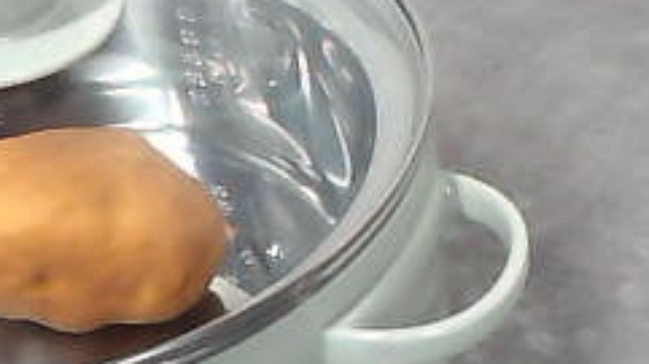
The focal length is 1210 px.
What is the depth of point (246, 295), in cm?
43.7
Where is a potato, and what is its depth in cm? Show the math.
Location: (71, 230)
Edges: (76, 128), (76, 330)
Size in pixels = 330 − 128 = 202 px
Physical size ≈ 6.4 cm
Distance = focal length × physical size / size in pixels = 1210 × 6.4 / 202 = 38.3 cm
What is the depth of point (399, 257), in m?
0.324
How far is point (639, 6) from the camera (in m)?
0.617
